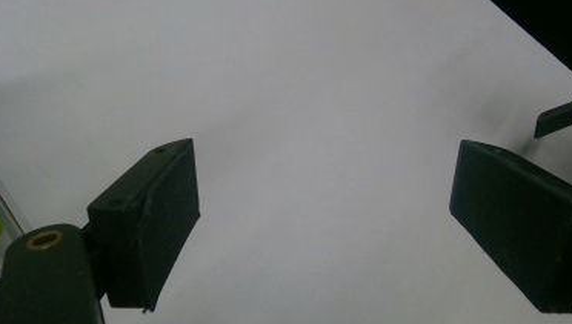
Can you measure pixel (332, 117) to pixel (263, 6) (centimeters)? 12.7 centimeters
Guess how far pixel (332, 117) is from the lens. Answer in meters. 0.277 meters
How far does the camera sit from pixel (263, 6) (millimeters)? 308 millimeters
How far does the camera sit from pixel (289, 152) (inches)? 9.7 inches
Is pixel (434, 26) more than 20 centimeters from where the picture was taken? Yes
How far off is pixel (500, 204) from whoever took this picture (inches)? 3.3 inches
